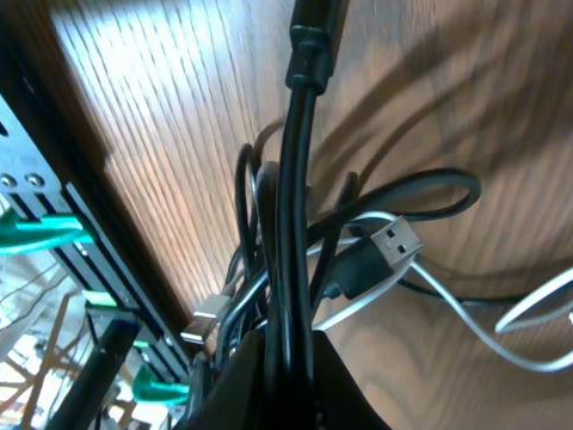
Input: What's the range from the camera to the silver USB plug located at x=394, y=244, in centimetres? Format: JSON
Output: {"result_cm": 15.9}
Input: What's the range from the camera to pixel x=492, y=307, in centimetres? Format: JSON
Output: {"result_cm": 24.3}
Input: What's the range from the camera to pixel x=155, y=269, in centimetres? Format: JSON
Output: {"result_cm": 29.8}
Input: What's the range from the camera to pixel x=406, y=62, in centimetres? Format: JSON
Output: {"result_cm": 15.7}
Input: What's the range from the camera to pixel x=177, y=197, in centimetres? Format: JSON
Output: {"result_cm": 24.0}
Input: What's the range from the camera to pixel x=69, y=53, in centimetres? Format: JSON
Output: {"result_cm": 18.7}
